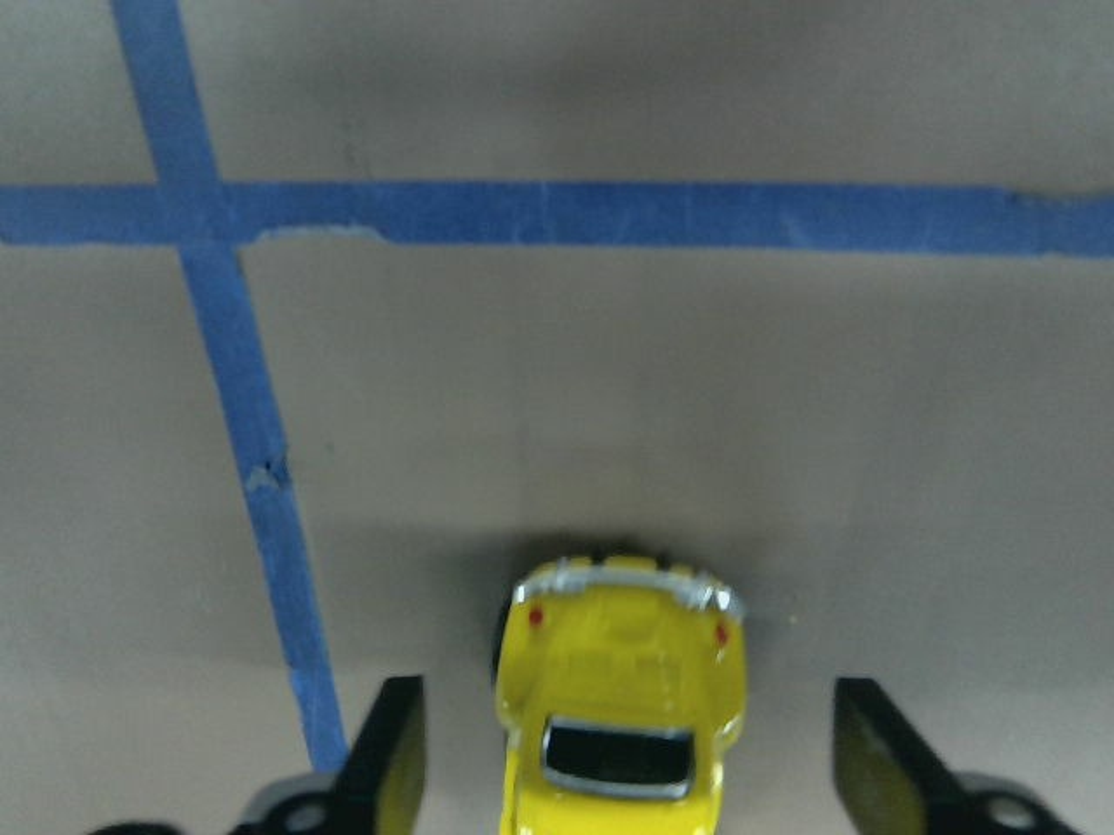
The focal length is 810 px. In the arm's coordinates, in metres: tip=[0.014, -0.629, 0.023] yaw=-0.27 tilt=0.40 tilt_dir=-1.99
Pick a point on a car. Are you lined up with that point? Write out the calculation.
Car: at (620, 647)
Going straight down, the gripper lands at: (623, 709)
Error right in the image: about -0.001 m
Error up in the image: about 0.019 m
Image right, in the arm's axes = (cos(yaw), sin(yaw)) = (cos(-0.27), sin(-0.27)) = (0.964, -0.267)
Image up, in the arm's axes = (-sin(yaw), cos(yaw)) = (0.267, 0.964)
Move = error right * image right + error up * image up = -0.001 * (0.964, -0.267) + 0.019 * (0.267, 0.964) = (0.004, 0.019) m
Target = tip + move = (0.014, -0.629) + (0.004, 0.019) = (0.018, -0.610) m
Length of the move = sqrt(0.004^2 + 0.019^2) = 0.019 m
Lined up (within 0.02 m)? 0.019 < 0.02, so yes
